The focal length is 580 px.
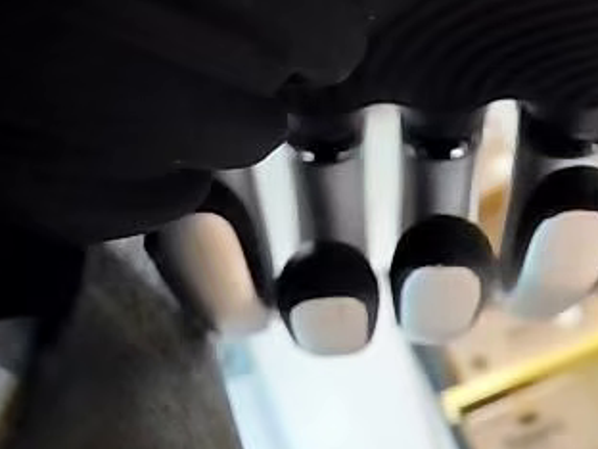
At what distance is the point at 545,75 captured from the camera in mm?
75

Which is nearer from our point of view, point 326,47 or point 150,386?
point 326,47

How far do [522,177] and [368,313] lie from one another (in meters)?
0.04

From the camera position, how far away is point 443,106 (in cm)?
8.3

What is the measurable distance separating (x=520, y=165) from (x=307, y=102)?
0.04 meters

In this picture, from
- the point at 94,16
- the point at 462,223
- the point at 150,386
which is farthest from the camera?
the point at 462,223

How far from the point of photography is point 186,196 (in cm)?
6.9

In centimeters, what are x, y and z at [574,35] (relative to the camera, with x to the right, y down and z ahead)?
(3.0, -2.0, 6.6)

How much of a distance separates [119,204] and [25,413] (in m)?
0.03

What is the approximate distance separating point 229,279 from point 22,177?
51 millimetres

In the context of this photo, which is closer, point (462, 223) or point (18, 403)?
point (18, 403)

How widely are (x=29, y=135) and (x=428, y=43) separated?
4.6 cm

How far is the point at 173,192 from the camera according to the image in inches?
2.68

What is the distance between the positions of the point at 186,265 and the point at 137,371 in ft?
0.08

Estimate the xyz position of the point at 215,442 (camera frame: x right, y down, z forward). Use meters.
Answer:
(-0.013, 0.034, 0.087)

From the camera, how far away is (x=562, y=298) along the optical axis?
121 mm

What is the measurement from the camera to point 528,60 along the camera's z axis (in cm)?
7.3

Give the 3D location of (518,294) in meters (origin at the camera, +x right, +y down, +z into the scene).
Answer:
(0.048, 0.015, 0.123)

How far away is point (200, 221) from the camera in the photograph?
0.10m

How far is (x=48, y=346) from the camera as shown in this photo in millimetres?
74

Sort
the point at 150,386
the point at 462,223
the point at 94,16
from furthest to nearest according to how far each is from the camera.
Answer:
the point at 462,223 → the point at 150,386 → the point at 94,16

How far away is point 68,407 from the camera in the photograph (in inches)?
2.69

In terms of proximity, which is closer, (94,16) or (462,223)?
(94,16)
